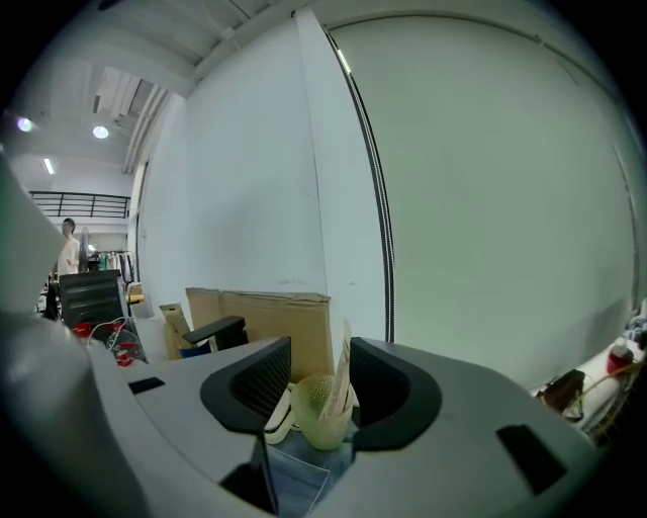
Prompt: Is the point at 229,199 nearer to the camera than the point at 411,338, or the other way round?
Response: I'd say the point at 411,338.

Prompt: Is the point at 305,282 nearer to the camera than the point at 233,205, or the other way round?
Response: I'd say the point at 305,282.

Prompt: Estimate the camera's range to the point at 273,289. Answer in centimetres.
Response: It's roughly 31.8 centimetres from the lens.

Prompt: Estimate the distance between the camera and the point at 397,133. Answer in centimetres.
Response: 27.0 centimetres, roughly.

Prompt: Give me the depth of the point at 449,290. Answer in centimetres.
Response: Somewhere near 26.9 centimetres.

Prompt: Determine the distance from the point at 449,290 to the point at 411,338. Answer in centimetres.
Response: The distance is about 13.5 centimetres.

